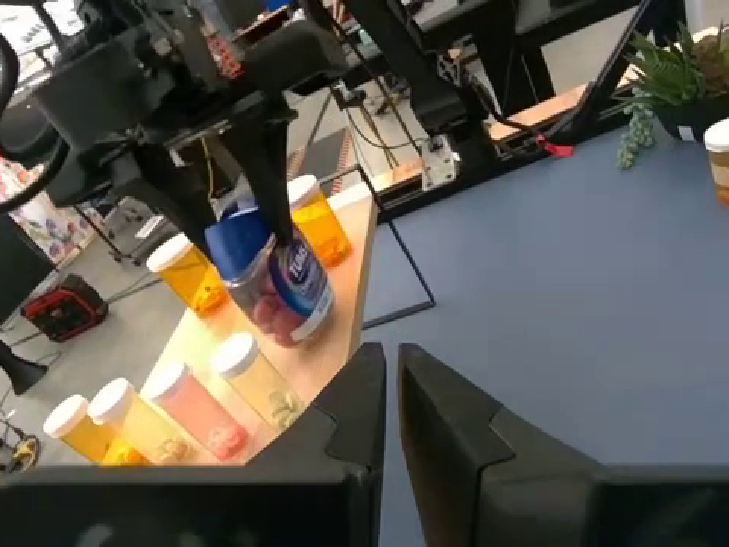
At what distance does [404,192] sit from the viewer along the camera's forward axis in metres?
0.754

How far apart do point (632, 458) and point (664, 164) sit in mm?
345

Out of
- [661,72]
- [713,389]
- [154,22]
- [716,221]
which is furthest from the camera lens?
[661,72]

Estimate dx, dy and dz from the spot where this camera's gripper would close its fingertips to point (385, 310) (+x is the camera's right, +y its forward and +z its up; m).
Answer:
(0.017, 0.463, -0.023)

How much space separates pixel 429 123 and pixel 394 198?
14.6 cm

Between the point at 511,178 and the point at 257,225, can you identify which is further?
the point at 511,178

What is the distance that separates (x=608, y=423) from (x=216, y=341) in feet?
0.978

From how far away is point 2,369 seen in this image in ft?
10.685

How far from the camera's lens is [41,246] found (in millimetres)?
4427

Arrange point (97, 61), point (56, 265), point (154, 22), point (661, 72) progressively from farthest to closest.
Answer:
point (56, 265), point (661, 72), point (154, 22), point (97, 61)

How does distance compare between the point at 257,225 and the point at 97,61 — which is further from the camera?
the point at 257,225

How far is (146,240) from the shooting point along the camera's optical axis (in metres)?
3.929

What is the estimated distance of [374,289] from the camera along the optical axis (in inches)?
24.30

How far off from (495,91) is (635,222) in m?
0.645

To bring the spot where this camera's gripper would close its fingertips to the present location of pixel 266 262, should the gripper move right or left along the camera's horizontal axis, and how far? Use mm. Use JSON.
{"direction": "left", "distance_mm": 62}

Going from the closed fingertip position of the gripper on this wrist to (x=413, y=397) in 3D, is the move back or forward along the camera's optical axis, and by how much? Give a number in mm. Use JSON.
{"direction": "back", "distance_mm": 25}

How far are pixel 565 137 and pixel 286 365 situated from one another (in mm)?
502

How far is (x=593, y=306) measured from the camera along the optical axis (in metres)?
0.433

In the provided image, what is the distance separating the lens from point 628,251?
1.516ft

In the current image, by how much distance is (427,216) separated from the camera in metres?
0.690

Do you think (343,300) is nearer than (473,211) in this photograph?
Yes

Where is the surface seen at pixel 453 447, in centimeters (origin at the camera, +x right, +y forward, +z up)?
(1.2, 6.7, -2.4)

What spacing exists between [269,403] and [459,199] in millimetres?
492

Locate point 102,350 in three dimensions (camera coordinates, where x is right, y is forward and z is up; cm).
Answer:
(-169.6, 309.9, -49.7)

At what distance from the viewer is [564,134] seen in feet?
2.097

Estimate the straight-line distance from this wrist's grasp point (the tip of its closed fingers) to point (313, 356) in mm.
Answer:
212

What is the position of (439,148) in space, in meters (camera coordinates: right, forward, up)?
(0.117, 0.781, 0.197)
